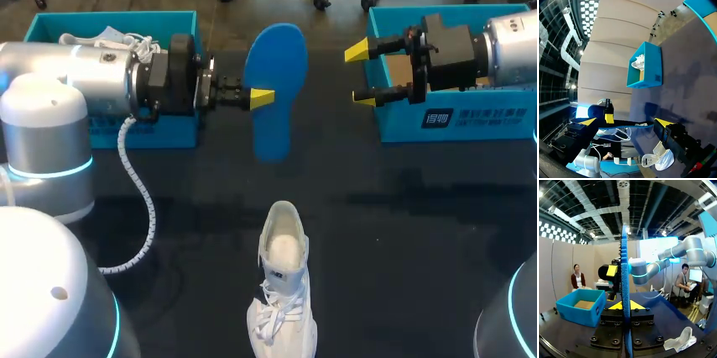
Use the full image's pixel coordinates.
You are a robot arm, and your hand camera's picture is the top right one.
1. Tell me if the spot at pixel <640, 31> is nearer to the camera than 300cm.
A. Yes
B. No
A. Yes
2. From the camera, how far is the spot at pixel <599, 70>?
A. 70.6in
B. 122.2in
A. 70.6in
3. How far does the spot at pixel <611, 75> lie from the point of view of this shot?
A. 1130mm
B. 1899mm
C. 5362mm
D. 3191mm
B. 1899mm
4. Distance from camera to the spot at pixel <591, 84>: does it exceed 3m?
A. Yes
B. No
B. No
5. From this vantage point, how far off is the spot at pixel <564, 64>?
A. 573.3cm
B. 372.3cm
B. 372.3cm
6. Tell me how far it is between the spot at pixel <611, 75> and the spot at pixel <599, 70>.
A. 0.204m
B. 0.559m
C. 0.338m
C. 0.338m
